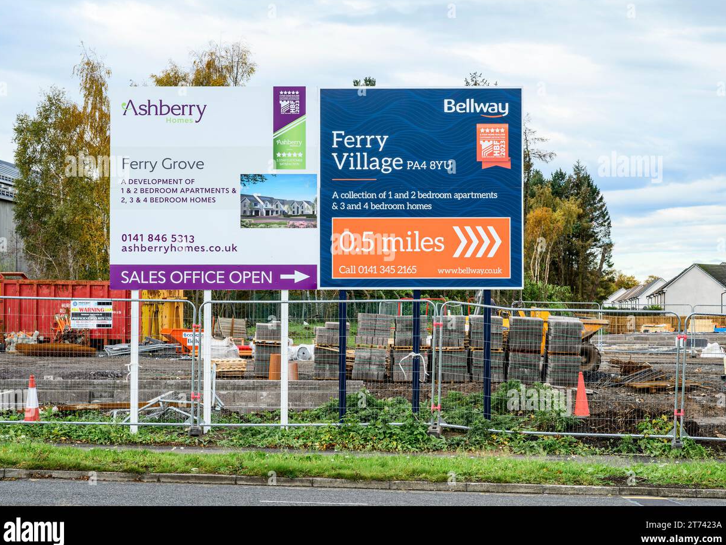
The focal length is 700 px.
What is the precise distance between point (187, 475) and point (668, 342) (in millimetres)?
14282

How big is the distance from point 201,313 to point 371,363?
4910 millimetres

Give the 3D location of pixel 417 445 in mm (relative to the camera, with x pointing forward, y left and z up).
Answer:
(10451, -816, -2595)

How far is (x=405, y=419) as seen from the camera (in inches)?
434

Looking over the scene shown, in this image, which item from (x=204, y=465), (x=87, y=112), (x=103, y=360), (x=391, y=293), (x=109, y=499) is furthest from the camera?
(x=87, y=112)

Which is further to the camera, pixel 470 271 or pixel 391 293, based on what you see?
pixel 391 293

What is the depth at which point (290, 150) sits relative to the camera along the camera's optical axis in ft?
36.7

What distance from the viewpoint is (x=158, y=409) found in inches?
477

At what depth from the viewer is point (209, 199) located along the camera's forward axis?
37.1 ft

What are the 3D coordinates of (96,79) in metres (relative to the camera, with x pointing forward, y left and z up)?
(42.41, 16.18, 11.73)

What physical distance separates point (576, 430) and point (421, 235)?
3.94 metres

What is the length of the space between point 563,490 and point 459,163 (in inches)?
205

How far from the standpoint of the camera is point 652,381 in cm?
1708

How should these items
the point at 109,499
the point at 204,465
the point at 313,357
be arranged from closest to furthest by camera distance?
the point at 109,499, the point at 204,465, the point at 313,357

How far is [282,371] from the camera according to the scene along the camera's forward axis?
11.3m

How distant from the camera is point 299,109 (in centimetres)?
1120

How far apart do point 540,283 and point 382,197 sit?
41259mm

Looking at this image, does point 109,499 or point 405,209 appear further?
point 405,209

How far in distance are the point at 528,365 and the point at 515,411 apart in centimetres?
282

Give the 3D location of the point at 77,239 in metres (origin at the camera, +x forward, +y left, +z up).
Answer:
(42.90, 17.55, 2.01)

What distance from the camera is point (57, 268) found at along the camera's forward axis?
4443cm

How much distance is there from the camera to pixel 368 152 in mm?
11127

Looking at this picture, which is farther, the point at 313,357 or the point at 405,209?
the point at 313,357
